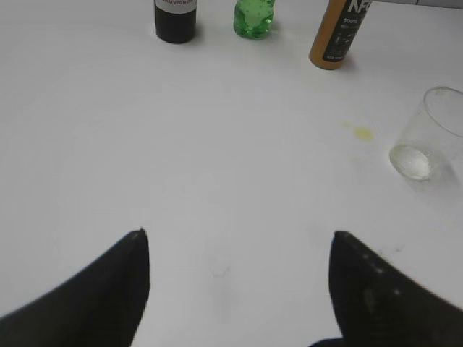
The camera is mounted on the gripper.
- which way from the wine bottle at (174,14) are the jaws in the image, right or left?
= right
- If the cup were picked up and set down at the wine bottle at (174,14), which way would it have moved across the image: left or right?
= left
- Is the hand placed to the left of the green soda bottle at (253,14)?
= yes
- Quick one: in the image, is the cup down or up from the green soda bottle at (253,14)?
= down
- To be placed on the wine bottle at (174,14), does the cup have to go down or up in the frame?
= up
